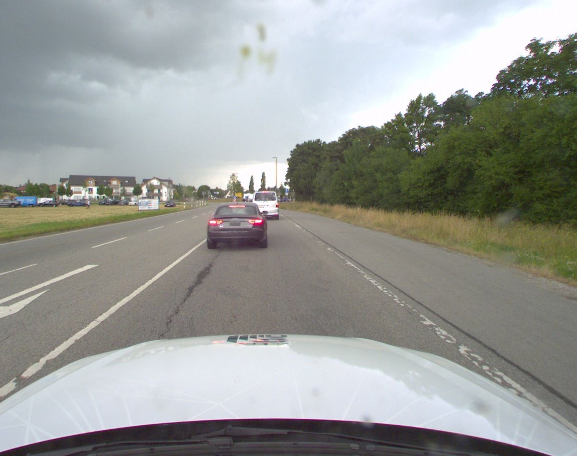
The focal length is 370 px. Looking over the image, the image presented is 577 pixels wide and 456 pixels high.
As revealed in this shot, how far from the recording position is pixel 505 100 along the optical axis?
20.5 m

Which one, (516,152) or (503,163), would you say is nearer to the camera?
(503,163)

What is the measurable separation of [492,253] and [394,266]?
4.33 m

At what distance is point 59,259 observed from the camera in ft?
30.4

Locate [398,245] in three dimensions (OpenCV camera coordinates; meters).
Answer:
(3.50, 0.52, 12.53)

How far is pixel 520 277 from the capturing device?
27.0 feet

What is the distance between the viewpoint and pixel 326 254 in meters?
9.75

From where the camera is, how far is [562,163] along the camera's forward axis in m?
16.8

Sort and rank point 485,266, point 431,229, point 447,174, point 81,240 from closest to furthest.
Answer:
1. point 485,266
2. point 81,240
3. point 431,229
4. point 447,174

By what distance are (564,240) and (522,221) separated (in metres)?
6.71

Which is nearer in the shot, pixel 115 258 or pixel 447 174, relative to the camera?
pixel 115 258

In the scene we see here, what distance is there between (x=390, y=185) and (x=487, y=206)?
8185mm

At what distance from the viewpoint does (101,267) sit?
816 centimetres

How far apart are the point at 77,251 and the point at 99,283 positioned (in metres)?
4.92

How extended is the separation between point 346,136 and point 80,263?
181ft

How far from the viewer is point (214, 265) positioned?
8254 millimetres

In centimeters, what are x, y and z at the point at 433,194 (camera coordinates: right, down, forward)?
(942, -229, 2537)

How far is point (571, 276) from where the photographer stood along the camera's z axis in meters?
8.15

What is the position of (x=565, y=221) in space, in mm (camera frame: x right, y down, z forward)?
(11127, -363, 16263)

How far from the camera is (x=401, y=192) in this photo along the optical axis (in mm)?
29147

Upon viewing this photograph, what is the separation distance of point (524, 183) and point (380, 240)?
8843 millimetres

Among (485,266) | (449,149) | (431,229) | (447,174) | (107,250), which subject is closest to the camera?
(485,266)

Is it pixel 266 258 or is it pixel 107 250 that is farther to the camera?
pixel 107 250
